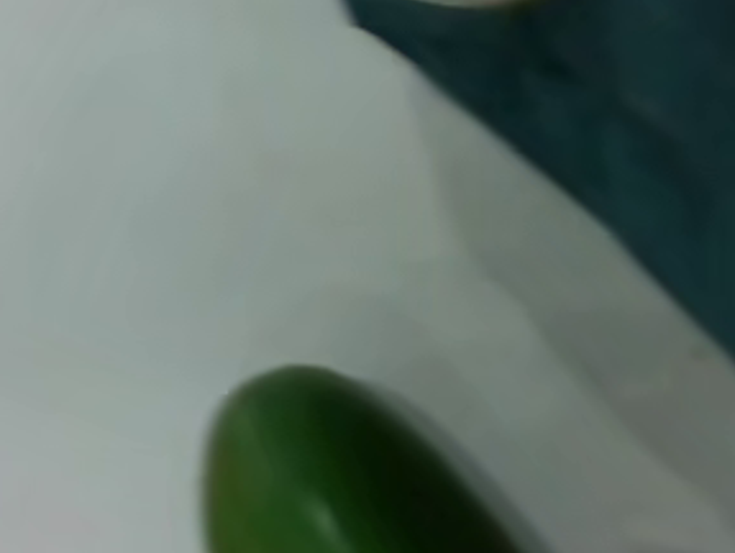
Does pixel x=282, y=305 fall at a range of less than 200 mm from the camera? Write 1 for yes and 0 for no.
Answer:
0
Could you estimate how far pixel x=431, y=139 is from the camera? Use mm.
Answer:
278 mm
Depth estimate for pixel x=398, y=288, please. Use mm.
Answer:
270 mm
